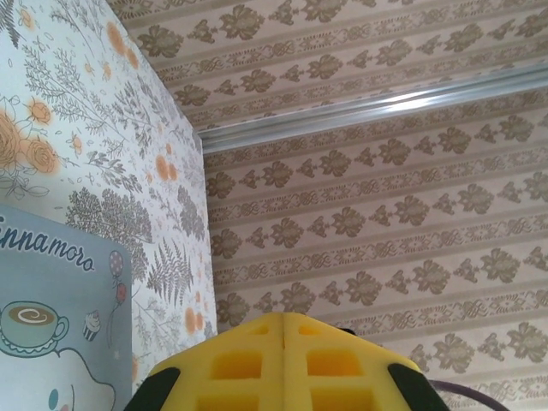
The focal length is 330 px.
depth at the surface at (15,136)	25 centimetres
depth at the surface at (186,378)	6 centimetres
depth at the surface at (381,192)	73 centimetres
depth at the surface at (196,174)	68 centimetres
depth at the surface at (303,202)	74 centimetres
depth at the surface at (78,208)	30 centimetres
